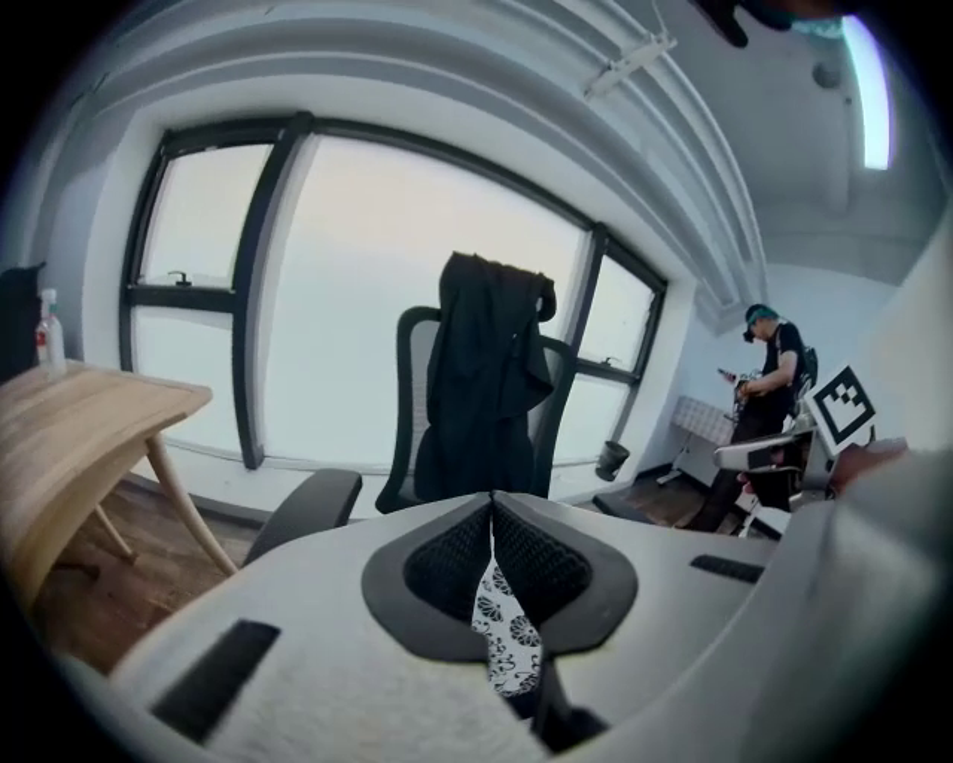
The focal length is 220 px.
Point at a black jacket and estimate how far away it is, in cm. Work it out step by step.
Position in the image: (487, 374)
Edge pixels: (428, 375), (551, 390)
Apparent size = sqrt((551 - 428)**2 + (390 - 375)**2) = 124 px
Physical size ~ 32.4 cm
Depth = focal length * physical size / apparent size = 220 * 32.4 / 124 = 57.5 cm
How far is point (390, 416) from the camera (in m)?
1.07
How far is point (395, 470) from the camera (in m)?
0.49
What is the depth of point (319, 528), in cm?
19.0
